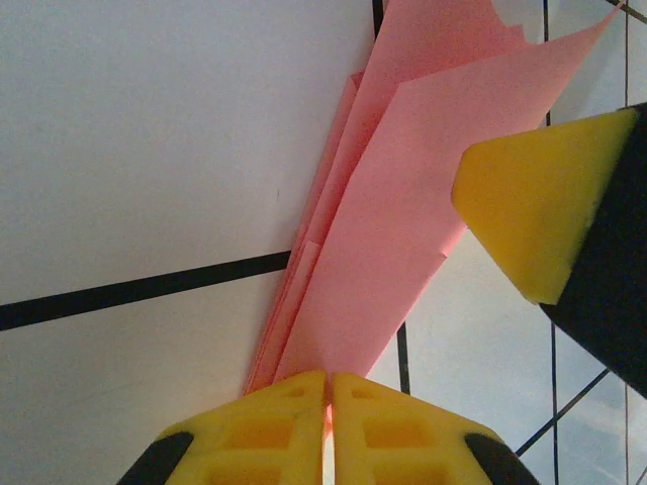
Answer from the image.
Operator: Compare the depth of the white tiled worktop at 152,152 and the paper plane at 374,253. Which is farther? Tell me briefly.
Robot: the paper plane
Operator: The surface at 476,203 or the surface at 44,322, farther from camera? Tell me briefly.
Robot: The surface at 476,203 is further.
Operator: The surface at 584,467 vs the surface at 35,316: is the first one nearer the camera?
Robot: no
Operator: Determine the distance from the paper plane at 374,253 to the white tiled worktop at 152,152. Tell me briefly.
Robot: Around 5.9 centimeters, point to point.
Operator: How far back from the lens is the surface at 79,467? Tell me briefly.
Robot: Around 6.9 centimeters.
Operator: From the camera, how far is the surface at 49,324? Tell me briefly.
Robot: The surface at 49,324 sits about 6.5 centimeters away.
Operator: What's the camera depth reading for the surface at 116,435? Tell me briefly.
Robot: The depth is 7.2 centimeters.
